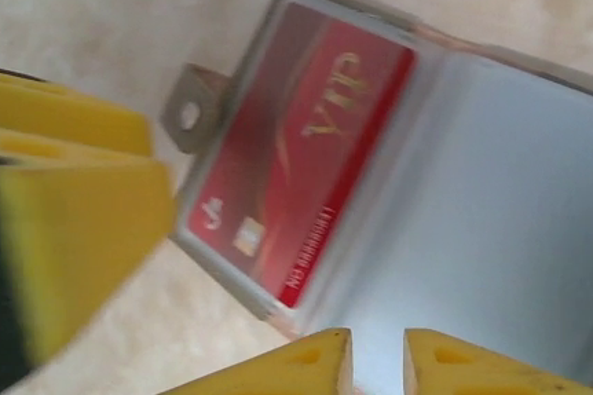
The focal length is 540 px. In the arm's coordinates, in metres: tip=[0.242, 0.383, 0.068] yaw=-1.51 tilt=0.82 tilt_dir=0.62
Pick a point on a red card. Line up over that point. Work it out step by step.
Red card: pixel (318, 102)
Spot straight below the gripper: (472, 329)
Gap right in the picture ~ -0.047 m
Gap up in the picture ~ 0.066 m
Picture right, in the arm's axes = (cos(yaw), sin(yaw)) = (cos(-1.51), sin(-1.51)) = (0.061, -0.998)
Picture up, in the arm's axes = (-sin(yaw), cos(yaw)) = (0.998, 0.061)
Move = gap right * picture right + gap up * picture up = -0.047 * (0.061, -0.998) + 0.066 * (0.998, 0.061) = (0.063, 0.051) m
Goal = tip + move = (0.242, 0.383) + (0.063, 0.051) = (0.305, 0.434) m
Distance to move = sqrt(0.063**2 + 0.051**2) = 0.081 m
Lined up already (within 0.02 m)? 0.081 >= 0.02, so no
